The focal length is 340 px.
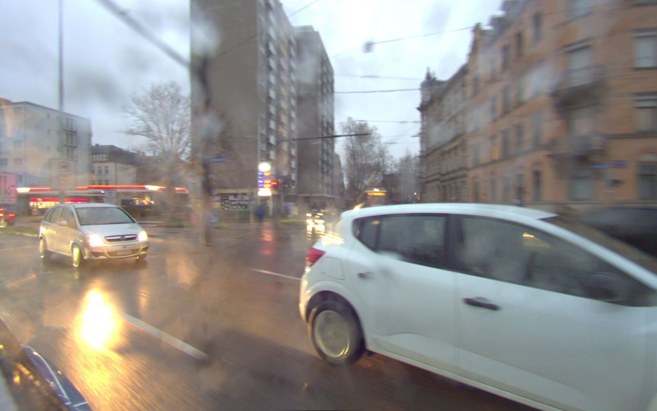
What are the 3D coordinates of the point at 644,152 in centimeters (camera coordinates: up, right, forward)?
(266, 1706, 1817)

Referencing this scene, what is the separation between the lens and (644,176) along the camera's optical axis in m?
18.4

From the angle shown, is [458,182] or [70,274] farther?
[458,182]

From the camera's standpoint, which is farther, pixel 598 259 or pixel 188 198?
pixel 188 198

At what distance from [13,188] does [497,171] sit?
117ft

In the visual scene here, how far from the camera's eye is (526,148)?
23980 mm

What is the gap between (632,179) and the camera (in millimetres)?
18274

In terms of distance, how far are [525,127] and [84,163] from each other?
91.3 ft

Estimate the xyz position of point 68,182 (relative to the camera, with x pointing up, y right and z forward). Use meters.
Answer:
(1.16, -13.55, 18.19)

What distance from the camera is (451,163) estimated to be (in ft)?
138

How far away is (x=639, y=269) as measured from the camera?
2522 millimetres

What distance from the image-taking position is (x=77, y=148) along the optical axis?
718 inches

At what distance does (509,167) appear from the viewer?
26.6 m

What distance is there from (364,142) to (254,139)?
39.9 m

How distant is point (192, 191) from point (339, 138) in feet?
43.5

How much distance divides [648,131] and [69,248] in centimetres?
2618

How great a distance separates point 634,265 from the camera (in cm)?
272

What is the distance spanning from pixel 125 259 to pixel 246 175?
5009 centimetres

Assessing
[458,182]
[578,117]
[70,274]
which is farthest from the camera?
[458,182]

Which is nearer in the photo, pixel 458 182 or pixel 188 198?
pixel 188 198

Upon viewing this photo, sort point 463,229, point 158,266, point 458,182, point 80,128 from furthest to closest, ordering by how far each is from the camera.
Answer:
point 458,182
point 80,128
point 158,266
point 463,229

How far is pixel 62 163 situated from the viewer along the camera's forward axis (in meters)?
17.9

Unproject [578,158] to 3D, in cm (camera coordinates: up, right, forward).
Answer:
(258, 1461, 1959)
